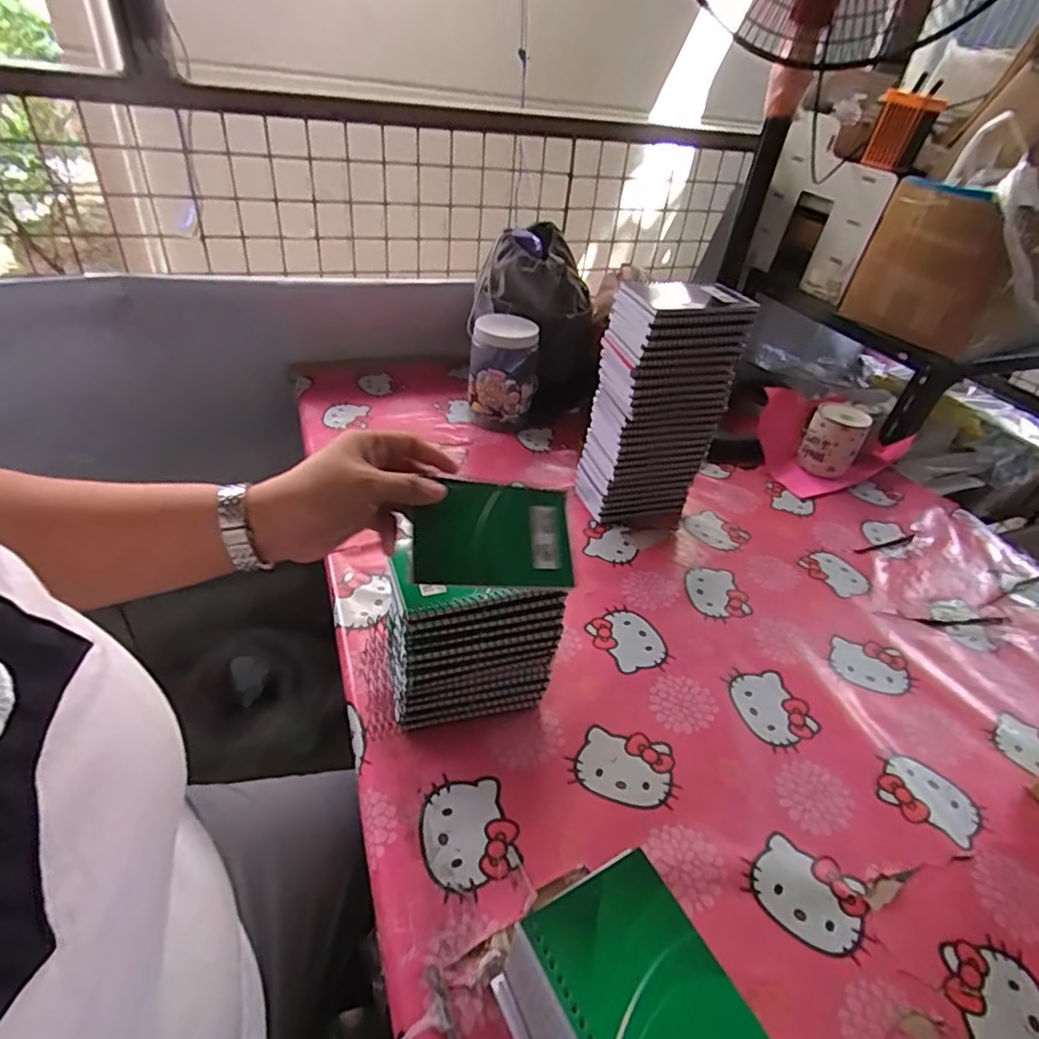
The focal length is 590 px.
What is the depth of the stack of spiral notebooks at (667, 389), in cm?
73.9
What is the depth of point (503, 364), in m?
0.88
